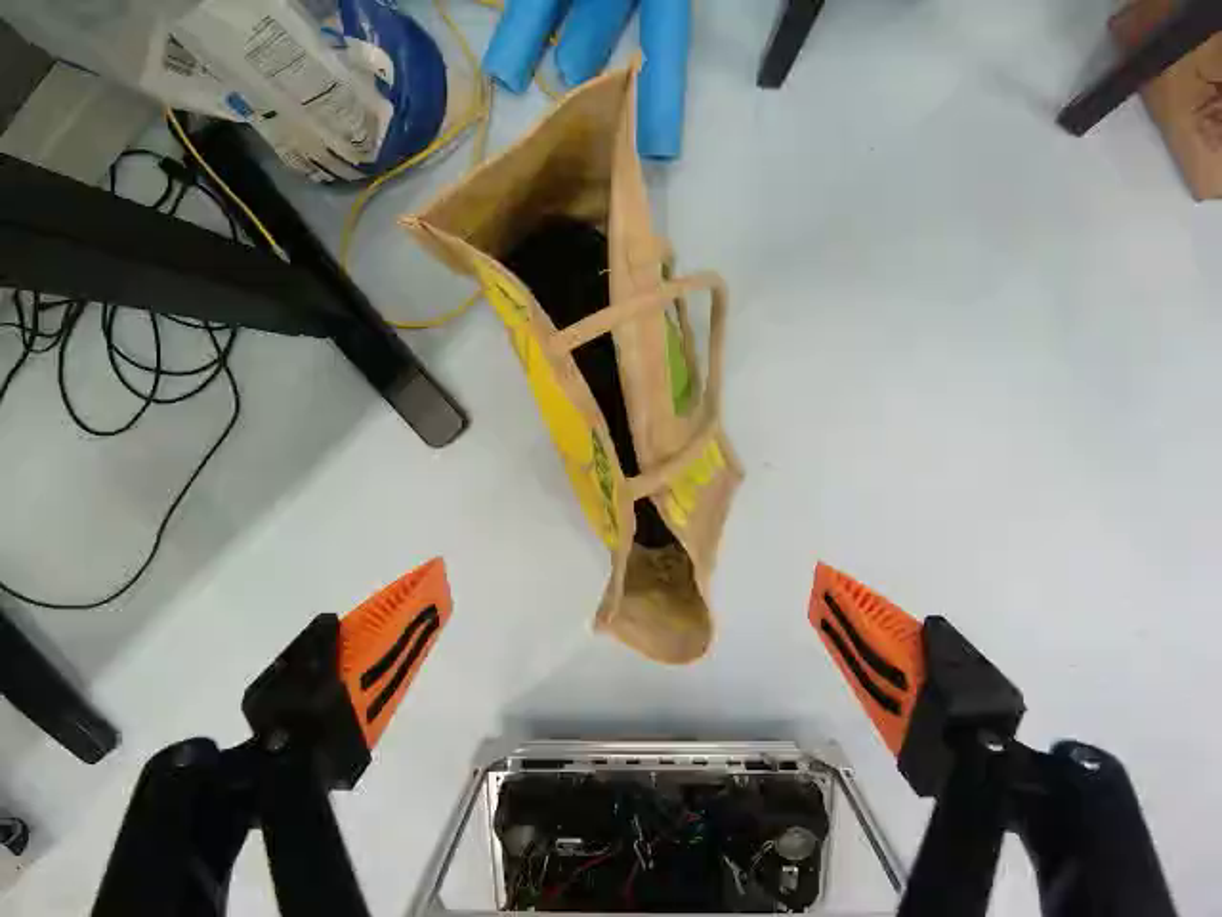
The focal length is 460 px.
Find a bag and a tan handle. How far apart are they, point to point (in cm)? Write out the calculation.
Bag: pixel (575, 170), depth ≈ 40.9 cm
Tan handle: pixel (617, 314), depth ≈ 36.2 cm
Difference in the image plane ≈ 15.2 cm
Depth difference = 40.9 - 36.2 = 4.7 cm
Distance = √(difference in the image plane² + depth difference²) = √(15.2² + 4.7²) = 15.9 cm
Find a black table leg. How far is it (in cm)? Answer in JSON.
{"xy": [787, 48], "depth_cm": 54.4}
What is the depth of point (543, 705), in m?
0.755
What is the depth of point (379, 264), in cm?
66.0
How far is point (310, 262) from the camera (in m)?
0.624
